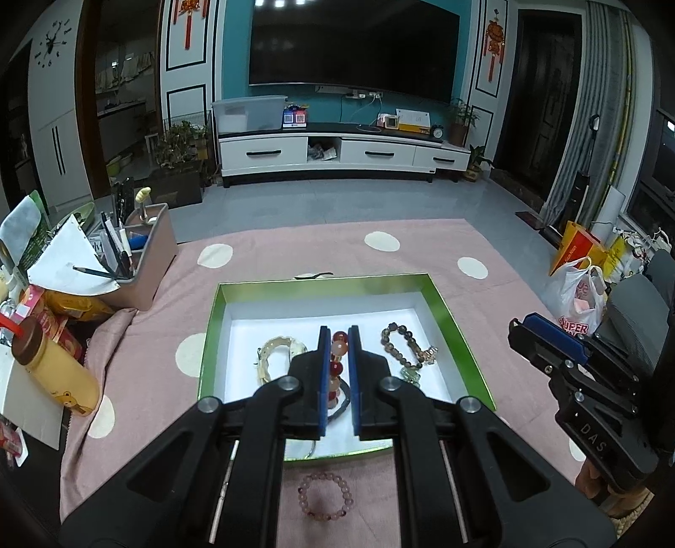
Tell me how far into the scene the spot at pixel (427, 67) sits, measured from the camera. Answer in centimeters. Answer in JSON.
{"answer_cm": 156.1}
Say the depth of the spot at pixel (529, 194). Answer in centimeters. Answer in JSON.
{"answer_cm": 200.0}
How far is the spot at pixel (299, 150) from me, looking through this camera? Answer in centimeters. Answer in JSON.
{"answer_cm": 161.6}
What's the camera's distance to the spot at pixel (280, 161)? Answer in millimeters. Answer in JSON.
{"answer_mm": 1630}
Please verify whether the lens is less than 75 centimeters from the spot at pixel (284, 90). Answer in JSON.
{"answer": false}
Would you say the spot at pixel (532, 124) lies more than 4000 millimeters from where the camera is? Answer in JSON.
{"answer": false}
